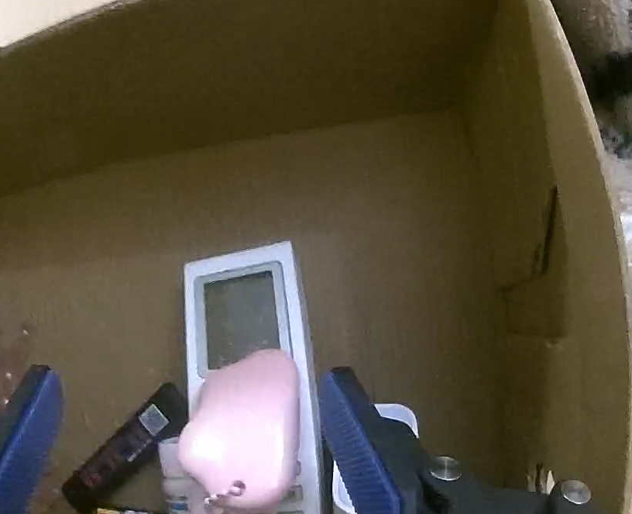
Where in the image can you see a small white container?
(405, 420)

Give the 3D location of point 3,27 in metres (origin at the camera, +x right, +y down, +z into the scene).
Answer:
(-0.097, -0.077, 0.117)

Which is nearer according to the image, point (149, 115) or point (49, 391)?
point (49, 391)

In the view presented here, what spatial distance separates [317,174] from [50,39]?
119mm

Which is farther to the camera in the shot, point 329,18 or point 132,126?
point 132,126

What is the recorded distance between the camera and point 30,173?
0.653 ft

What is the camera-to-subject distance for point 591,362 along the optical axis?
0.332ft

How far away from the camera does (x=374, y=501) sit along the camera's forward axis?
0.080m

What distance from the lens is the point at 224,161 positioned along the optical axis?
205 mm

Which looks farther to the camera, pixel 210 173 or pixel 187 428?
pixel 210 173

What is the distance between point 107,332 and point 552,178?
0.615 feet

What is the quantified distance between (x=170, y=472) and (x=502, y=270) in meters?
0.148

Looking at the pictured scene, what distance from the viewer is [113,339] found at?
199mm

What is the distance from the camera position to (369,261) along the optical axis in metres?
0.192

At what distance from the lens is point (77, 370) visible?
19.8 centimetres

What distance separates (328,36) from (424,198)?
3.20 inches

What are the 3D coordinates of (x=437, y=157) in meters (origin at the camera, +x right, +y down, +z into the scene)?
(0.053, -0.041, 0.194)

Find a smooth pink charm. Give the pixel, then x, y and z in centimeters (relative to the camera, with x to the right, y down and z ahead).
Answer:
[246,436], at (-1.8, 5.1, 12.7)

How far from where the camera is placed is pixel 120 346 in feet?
0.649
